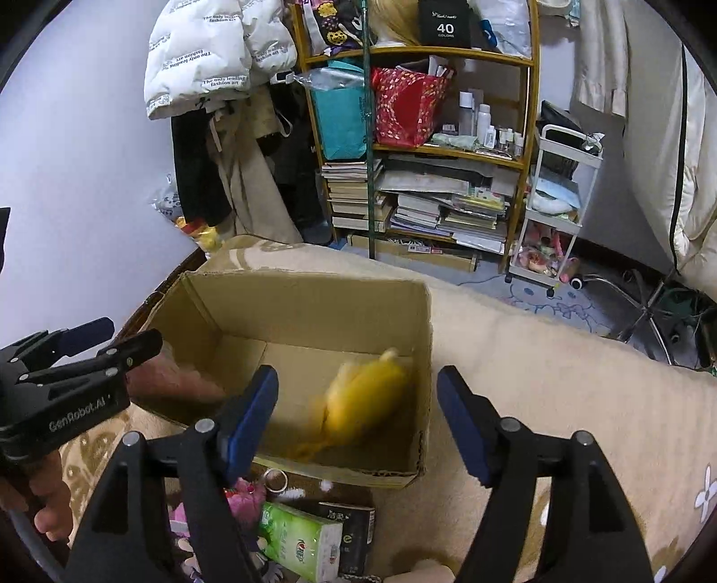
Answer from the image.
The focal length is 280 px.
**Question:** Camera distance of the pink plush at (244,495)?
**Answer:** 169 millimeters from the camera.

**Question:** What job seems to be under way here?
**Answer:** Small items, such as a soft yellow one, seem to be being moved into or out of a container using grippers.

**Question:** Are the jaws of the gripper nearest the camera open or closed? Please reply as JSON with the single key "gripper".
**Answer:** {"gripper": "open"}

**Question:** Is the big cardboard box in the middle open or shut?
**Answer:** Open at the top

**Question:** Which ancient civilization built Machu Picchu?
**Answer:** The Inca

